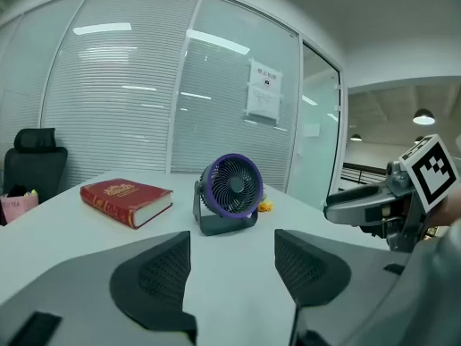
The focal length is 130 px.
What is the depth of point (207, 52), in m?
0.832
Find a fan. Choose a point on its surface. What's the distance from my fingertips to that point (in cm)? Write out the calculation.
Where the fingertips would meet: at (243, 230), depth: about 11.0 cm
Fan: at (230, 186), depth: about 30.9 cm
Ahead = object depth - fingertip depth = 30.9 - 11.0 = 19.9 cm
Right of the fingertips: about -1.7 cm
Down from the fingertips: about -1.1 cm
Straight-line distance = sqrt(ahead^2 + right^2 + down^2) = sqrt(19.9^2 + (-1.7)^2 + (-1.1)^2) = 20.0 cm
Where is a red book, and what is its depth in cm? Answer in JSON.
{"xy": [129, 202], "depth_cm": 29.5}
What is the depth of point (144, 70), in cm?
69.3
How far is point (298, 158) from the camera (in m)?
1.433
